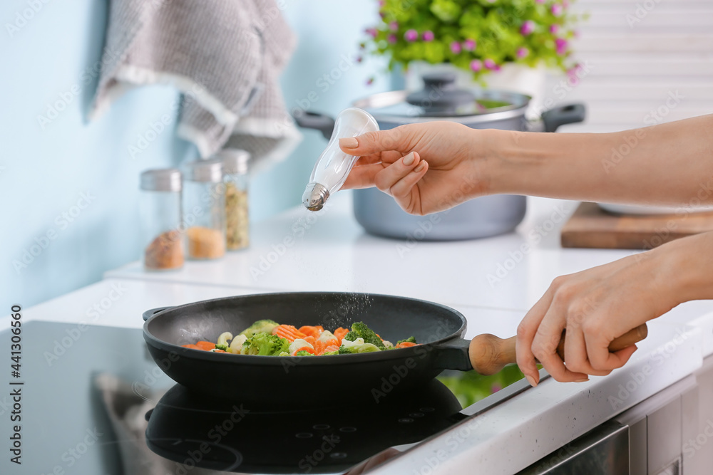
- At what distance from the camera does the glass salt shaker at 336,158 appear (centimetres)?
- 103 cm
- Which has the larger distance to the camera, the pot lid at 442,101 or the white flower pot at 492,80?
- the white flower pot
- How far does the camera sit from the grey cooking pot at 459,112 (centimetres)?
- 140 cm
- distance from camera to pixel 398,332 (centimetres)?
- 107 cm
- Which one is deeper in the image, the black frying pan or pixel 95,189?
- pixel 95,189
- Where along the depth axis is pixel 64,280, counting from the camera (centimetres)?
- 129 cm
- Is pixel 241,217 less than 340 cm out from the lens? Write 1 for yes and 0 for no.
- 1
